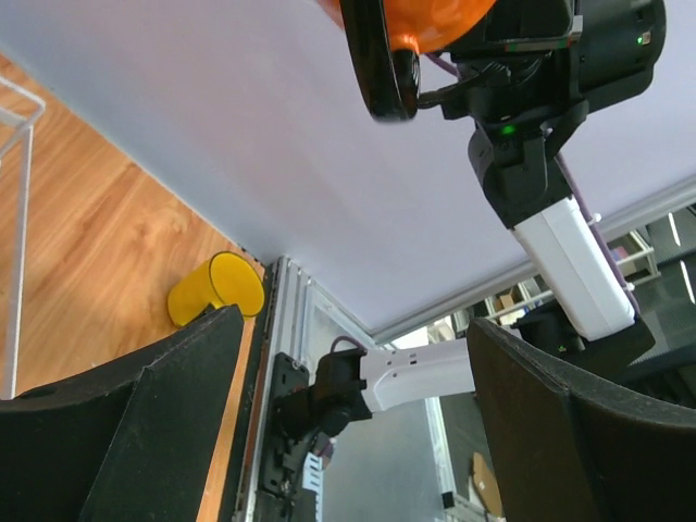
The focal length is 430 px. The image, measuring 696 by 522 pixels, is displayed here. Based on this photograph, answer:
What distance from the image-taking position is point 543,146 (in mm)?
312

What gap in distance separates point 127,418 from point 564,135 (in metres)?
0.329

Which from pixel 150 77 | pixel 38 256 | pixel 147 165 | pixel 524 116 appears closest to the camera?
pixel 524 116

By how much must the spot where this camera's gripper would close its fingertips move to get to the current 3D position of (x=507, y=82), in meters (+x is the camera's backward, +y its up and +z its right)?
(-0.120, 0.135, 0.098)

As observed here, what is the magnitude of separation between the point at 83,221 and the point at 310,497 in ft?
1.466

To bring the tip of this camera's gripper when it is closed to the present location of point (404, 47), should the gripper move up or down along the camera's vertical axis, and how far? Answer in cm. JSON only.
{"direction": "up", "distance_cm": 9.8}

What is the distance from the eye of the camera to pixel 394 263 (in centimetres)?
82.6

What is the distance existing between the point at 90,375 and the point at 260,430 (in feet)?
1.648

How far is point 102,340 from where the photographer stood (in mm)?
430

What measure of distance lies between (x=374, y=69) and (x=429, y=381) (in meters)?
0.411

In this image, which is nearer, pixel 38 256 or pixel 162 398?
pixel 162 398

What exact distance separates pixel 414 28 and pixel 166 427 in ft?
0.496

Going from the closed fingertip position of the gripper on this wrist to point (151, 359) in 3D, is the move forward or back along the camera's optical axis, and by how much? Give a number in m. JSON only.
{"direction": "back", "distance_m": 0.056}

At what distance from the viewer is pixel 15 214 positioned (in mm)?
414

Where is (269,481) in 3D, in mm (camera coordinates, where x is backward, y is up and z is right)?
(-511, -262, -104)

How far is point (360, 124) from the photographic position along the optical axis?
2.076 ft

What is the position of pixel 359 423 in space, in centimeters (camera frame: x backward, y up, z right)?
(-74.9, -28.0, 0.8)

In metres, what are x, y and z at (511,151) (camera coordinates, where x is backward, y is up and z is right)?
(-0.316, 0.084, 0.117)

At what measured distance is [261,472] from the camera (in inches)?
20.16

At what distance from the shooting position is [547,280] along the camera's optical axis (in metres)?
0.401

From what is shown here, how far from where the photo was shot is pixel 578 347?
441 millimetres

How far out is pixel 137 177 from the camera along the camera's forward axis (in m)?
0.578

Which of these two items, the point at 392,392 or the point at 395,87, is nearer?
the point at 395,87

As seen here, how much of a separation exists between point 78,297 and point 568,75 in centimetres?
47.8

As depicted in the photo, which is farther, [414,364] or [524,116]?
[414,364]

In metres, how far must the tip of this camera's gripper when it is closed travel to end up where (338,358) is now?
0.412

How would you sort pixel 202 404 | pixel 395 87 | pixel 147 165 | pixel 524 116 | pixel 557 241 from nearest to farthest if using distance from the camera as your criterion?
pixel 202 404
pixel 395 87
pixel 524 116
pixel 557 241
pixel 147 165
